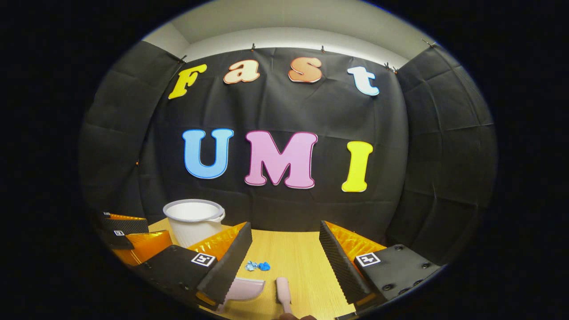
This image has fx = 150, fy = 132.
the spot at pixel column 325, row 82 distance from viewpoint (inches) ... 27.5
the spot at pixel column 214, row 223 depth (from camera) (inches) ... 14.1
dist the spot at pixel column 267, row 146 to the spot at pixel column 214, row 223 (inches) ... 18.0
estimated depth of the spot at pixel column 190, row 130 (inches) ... 26.6
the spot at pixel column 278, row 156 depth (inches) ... 26.8
